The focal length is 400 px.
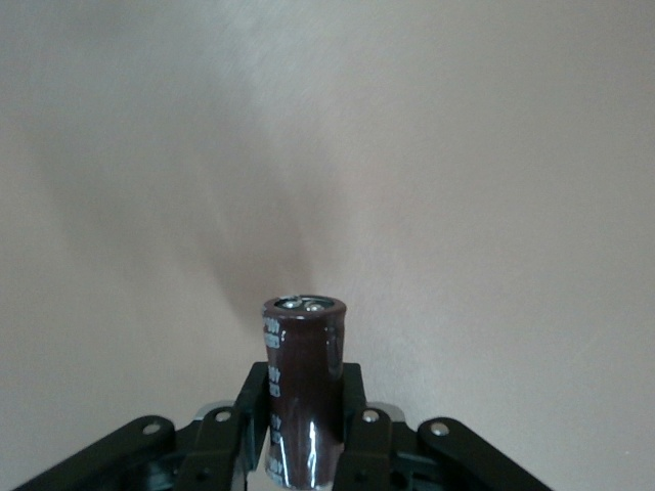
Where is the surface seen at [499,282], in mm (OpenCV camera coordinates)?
(92, 18, 214)

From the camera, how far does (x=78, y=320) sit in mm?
198

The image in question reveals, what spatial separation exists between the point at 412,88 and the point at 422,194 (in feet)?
0.171

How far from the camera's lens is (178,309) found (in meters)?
0.201

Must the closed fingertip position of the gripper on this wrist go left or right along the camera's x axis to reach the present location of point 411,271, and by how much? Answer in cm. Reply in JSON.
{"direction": "right", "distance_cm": 5.3}

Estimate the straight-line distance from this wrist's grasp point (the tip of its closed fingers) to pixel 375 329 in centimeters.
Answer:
6.2

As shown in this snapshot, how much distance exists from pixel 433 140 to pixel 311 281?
0.094 meters

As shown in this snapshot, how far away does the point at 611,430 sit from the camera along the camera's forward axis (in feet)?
0.775

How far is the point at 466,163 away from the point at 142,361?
195 mm

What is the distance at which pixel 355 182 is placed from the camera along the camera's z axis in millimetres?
198

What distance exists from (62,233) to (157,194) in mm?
49

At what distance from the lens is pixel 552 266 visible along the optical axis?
215 mm

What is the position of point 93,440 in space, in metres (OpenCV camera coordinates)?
(-0.126, 0.101, 0.208)

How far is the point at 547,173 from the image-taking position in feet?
0.678

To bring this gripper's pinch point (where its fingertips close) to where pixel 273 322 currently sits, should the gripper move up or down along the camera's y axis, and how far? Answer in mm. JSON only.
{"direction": "up", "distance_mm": 39}

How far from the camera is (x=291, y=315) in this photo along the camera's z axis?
0.125m

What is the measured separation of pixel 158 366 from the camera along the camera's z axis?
0.205 m

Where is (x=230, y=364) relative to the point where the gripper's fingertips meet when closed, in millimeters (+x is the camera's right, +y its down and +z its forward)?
(-42, -2, 44)

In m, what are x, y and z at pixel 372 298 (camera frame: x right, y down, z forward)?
(0.022, 0.025, 0.209)

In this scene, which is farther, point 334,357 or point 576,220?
point 576,220

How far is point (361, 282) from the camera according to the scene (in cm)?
20.7

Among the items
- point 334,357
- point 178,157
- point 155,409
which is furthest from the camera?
point 155,409

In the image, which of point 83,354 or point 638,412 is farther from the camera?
point 638,412

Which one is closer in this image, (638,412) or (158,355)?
(158,355)

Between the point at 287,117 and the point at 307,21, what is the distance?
44 millimetres

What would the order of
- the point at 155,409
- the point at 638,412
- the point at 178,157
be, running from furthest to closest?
1. the point at 638,412
2. the point at 155,409
3. the point at 178,157

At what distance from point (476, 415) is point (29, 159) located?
26.7 centimetres
